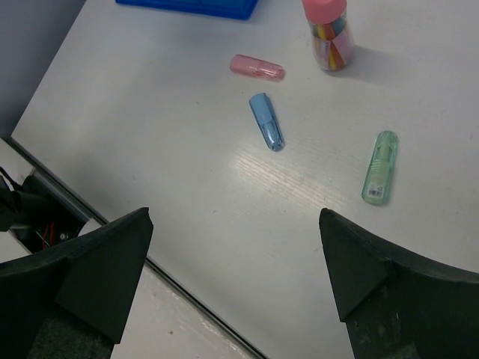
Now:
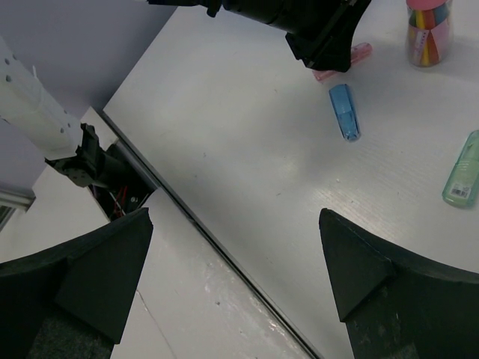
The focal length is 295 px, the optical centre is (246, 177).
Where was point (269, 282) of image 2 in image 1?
[218, 302]
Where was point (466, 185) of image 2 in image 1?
[380, 185]
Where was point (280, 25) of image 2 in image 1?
moved
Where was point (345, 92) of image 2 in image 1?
[264, 101]
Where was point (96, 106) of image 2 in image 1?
[1, 132]
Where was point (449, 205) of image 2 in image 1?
[368, 204]
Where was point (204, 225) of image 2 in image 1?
hidden
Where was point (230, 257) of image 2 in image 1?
[176, 283]
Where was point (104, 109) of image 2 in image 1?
[12, 135]
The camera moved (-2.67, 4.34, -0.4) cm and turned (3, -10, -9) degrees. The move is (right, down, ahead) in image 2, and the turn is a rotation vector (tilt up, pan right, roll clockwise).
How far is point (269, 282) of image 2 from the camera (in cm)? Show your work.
In image 1: (218, 302)
Lens distortion: small
With the camera's turn undone = (218, 302) rotated by (-3, 10, 9) degrees = (249, 318)
Disparity in y = 318 − 282 = 36 px
Pixels from centre = 318 − 177 = 141 px
Depth = (focal length × move down − pixels from centre × move ahead) / disparity = (295 × 4.34 − 141 × (-0.4)) / 36 = (1280.3 − (-56.4)) / 36 = 1336.7 / 36 = 37.1 cm
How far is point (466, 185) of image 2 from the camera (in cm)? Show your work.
In image 1: (380, 185)
Lens distortion: small
With the camera's turn undone = (380, 185) rotated by (-3, 10, 9) degrees = (444, 230)
Disparity in y = 230 − 185 = 45 px
Pixels from centre = 230 − 177 = 53 px
Depth = (focal length × move down − pixels from centre × move ahead) / disparity = (295 × 4.34 − 53 × (-0.4)) / 45 = (1280.3 − (-21.2)) / 45 = 1301.5 / 45 = 28.9 cm
